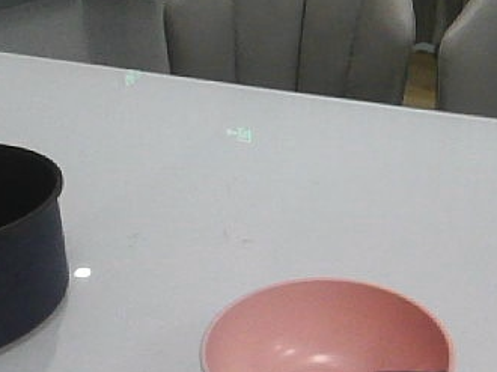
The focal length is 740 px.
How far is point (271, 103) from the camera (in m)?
0.928
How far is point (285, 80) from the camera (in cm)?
136.9
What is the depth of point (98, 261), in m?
0.574
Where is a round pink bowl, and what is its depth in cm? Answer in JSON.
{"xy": [345, 330], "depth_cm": 45.2}
